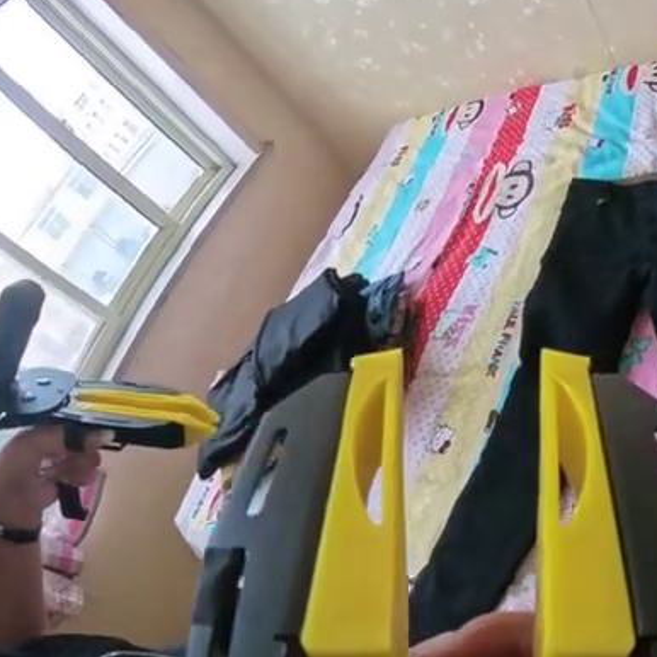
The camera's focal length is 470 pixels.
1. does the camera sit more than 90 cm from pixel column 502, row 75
Yes
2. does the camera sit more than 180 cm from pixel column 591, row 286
No
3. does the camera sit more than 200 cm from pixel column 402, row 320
No
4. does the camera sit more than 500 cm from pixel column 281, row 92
No
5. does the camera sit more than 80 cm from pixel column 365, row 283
Yes
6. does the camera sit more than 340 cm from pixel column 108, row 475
No
